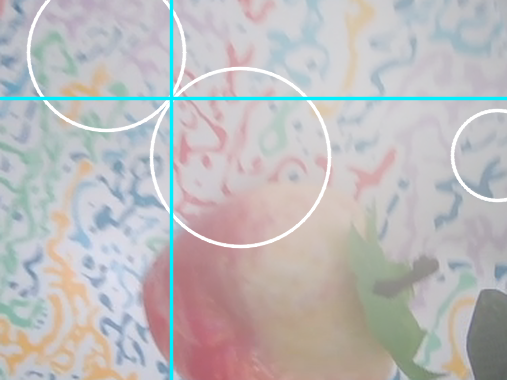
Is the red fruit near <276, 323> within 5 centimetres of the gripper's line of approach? yes
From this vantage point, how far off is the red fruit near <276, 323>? Maybe 11.4 centimetres.
